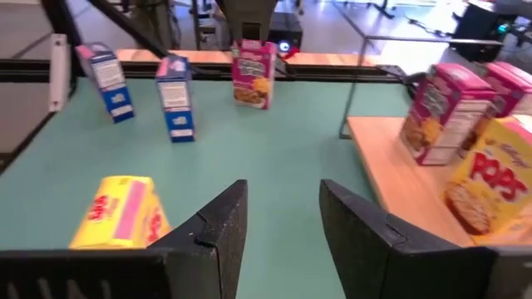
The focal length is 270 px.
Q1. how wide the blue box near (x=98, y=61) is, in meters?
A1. My estimate is 0.046 m.

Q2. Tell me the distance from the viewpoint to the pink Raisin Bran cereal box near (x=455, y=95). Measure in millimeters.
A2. Depth: 314 mm.

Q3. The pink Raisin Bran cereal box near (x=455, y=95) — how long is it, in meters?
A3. I make the pink Raisin Bran cereal box near (x=455, y=95) about 0.126 m.

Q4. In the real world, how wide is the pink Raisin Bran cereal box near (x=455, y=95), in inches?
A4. That'd be about 3.2 in.

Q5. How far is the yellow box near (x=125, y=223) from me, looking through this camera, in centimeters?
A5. Looks like 20.3 cm.

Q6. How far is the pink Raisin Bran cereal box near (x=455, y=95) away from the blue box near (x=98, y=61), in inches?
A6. Best guess: 19.9 in.

